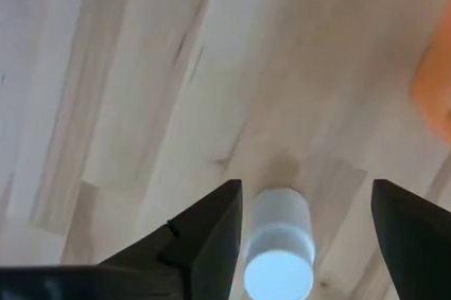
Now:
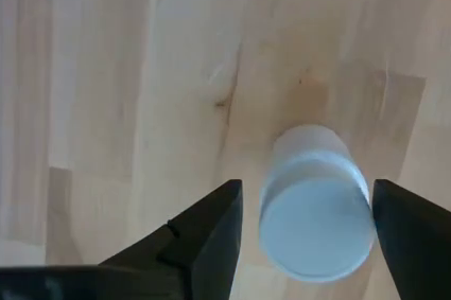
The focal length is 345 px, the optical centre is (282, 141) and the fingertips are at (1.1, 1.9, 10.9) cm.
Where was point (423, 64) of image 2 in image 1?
[368, 161]
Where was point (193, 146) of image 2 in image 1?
[195, 187]
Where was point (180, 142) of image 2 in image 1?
[186, 183]
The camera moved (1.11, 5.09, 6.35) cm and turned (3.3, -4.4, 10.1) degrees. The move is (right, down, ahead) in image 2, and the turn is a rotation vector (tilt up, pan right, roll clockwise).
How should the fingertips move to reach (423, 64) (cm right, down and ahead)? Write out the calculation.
Same point in image 1: (368, 161)
Lens distortion: small
Without the rotation = (368, 161) rotated by (-3.3, 4.4, -10.1) degrees = (401, 163)
Disparity in y = 163 − 64 = 99 px
Pixels from centre = 163 − 141 = 22 px
Depth = (focal length × move down − pixels from centre × move ahead) / disparity = (345 × 5.09 − 22 × 6.35) / 99 = (1756.05 − 139.7) / 99 = 1616.35 / 99 = 16.3 cm
Right of the camera = (x − centre x) × depth / focal length = (423 − 282) × 16.3 / 345 = 6.7 cm
Down from the camera = (y − centre y) × depth / focal length = (64 − 141) × 16.3 / 345 = -3.6 cm
Offset = (right, down, depth) − fingertips = (6.7, -3.6, 16.3) − (1.1, 1.9, 10.9) = (5.6, -5.5, 5.4) cm
Between the fingers? no
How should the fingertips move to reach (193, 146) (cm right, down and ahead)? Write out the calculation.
Same point in image 1: (195, 187)
Lens distortion: small
Without the rotation = (195, 187) rotated by (-3.3, 4.4, -10.1) degrees = (233, 219)
Disparity in y = 219 − 146 = 73 px
Pixels from centre = 219 − 141 = 78 px
Depth = (focal length × move down − pixels from centre × move ahead) / disparity = (345 × 5.09 − 78 × 6.35) / 73 = (1756.05 − 495.3) / 73 = 1260.75 / 73 = 17.3 cm
Right of the camera = (x − centre x) × depth / focal length = (193 − 282) × 17.3 / 345 = -4.5 cm
Down from the camera = (y − centre y) × depth / focal length = (146 − 141) × 17.3 / 345 = 0.3 cm
Offset = (right, down, depth) − fingertips = (-4.5, 0.3, 17.3) − (1.1, 1.9, 10.9) = (-5.6, -1.6, 6.4) cm
Between the fingers? no
